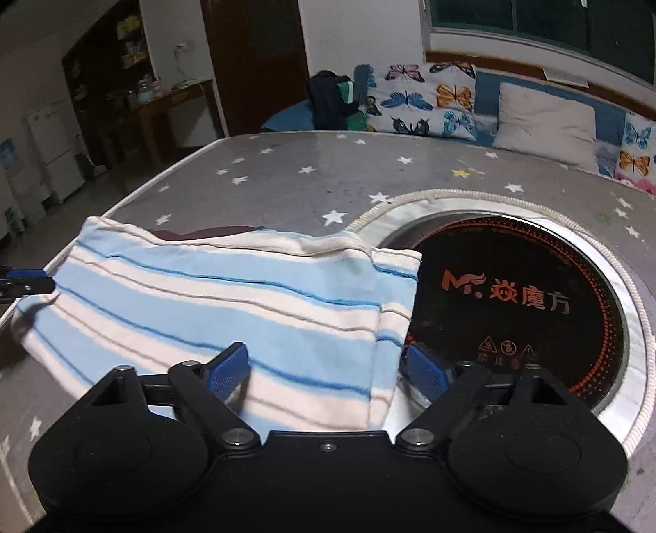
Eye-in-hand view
Could you estimate how far the dark maroon cloth located at (197, 235) is from the camera (feet)? Just the number. 1.0
If I'm looking through this camera, how far away is the spot at pixel (261, 38) (feet)? Just the number. 6.3
Distance of the spot at pixel (190, 133) from camera < 11 ft? True or false? true
distance camera the spot at pixel (98, 283)
Give it in feet. Just the number. 0.9
Tell me the distance between the camera and the round black induction hob located at (520, 304). Give it in feet. Just the number. 0.7
Which is the closer of the two, the spot at pixel (509, 246) or the spot at pixel (235, 69)? spot at pixel (509, 246)
